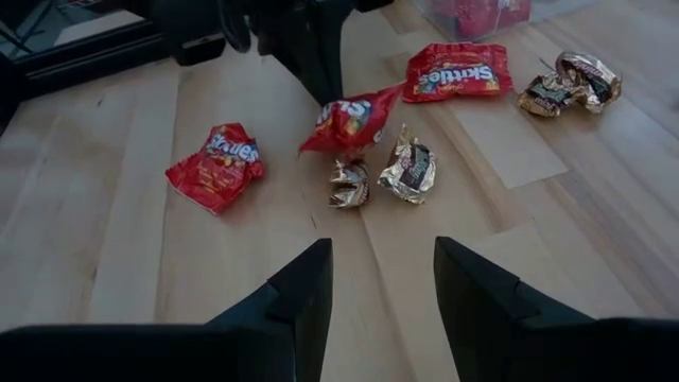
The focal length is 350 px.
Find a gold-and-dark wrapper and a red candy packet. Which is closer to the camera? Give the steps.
Gold-and-dark wrapper: at (406, 176), depth ≈ 21.5 cm
Red candy packet: at (210, 176), depth ≈ 25.5 cm
Depths: 21.5 < 25.5
Answer: gold-and-dark wrapper
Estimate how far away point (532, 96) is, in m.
0.24
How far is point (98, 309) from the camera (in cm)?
21.6
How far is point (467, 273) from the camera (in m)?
0.08
